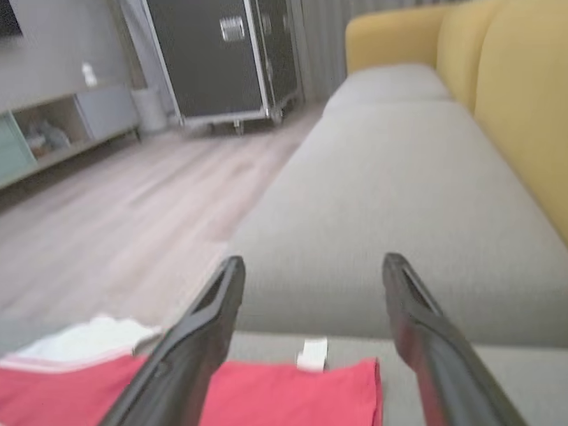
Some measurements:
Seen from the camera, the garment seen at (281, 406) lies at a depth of 280 millimeters.
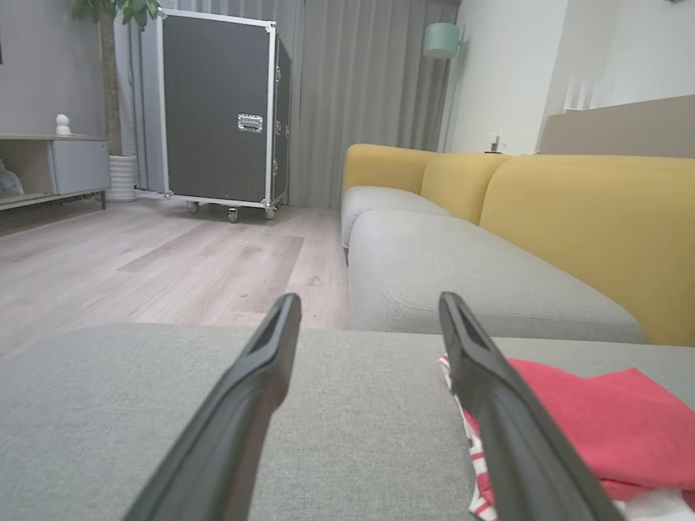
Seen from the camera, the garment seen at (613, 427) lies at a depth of 232 millimeters.
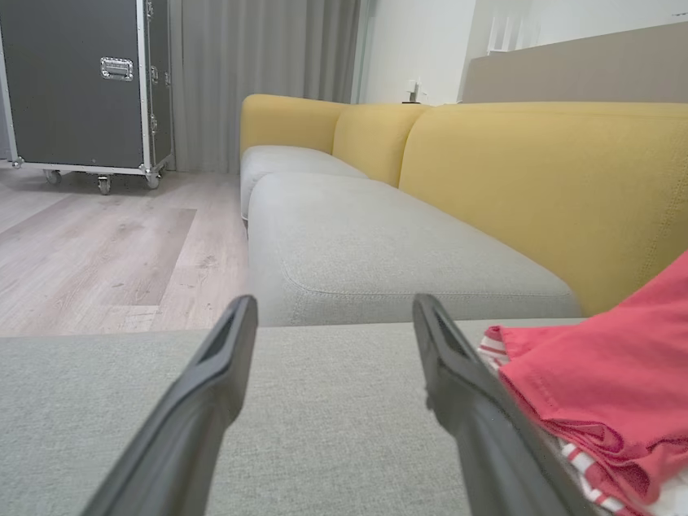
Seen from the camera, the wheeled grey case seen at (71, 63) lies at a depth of 2049 millimeters.
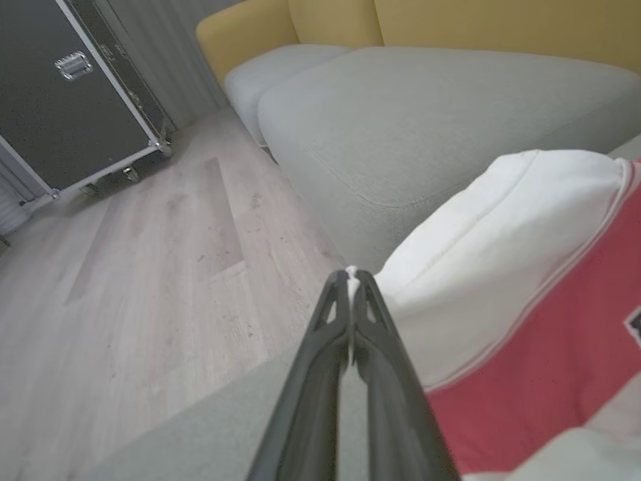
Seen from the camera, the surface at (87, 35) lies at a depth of 1819 millimeters.
